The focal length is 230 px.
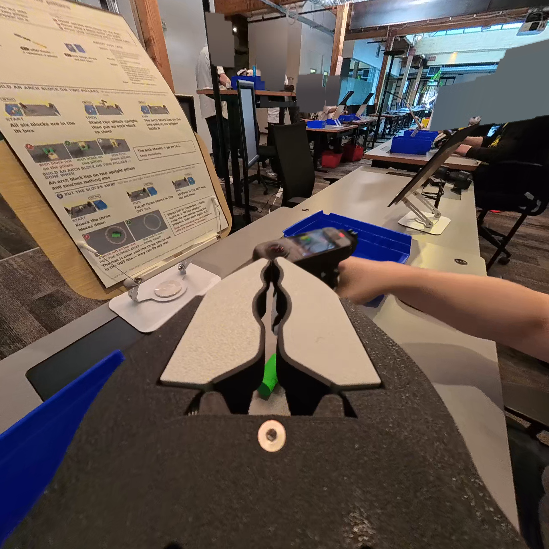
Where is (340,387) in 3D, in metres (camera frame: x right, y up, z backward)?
(0.018, -0.031, -0.063)

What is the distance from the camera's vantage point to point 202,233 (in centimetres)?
49.6

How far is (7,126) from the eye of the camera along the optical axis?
282 mm

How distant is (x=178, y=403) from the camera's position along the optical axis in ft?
0.192

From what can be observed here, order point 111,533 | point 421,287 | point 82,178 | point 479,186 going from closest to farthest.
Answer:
point 111,533 → point 421,287 → point 82,178 → point 479,186

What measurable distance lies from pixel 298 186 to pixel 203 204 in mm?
1234

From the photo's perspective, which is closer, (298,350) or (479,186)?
(298,350)

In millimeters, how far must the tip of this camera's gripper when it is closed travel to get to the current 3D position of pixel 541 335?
404

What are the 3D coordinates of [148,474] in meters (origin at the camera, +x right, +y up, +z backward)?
(-0.024, -0.038, -0.043)

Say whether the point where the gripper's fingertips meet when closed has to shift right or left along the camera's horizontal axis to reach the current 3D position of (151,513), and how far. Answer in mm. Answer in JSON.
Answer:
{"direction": "left", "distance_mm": 20}

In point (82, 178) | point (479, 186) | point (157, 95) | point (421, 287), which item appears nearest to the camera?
point (421, 287)

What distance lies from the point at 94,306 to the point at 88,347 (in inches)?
53.68

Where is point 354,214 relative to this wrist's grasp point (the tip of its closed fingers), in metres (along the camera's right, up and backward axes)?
(0.374, 0.272, -0.931)

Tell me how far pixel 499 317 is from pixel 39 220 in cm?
62.8

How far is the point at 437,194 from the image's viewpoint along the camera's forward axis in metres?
1.290

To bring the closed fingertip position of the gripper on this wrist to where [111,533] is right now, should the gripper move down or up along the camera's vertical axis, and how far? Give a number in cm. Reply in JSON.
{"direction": "down", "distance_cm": 5.0}

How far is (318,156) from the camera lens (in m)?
4.712

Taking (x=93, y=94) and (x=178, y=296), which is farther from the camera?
(x=178, y=296)

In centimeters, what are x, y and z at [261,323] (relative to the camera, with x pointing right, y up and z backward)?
(-0.5, -1.8, -8.3)

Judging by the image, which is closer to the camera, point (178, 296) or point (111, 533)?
point (111, 533)

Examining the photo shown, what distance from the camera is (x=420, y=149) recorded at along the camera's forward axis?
6.037ft

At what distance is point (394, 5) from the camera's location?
14.890 ft

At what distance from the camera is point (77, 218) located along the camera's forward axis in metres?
0.335

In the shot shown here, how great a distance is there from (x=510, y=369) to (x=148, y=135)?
1847mm

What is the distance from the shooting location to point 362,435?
5.0 cm

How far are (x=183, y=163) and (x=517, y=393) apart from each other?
850mm

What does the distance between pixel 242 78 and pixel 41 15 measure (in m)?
1.929
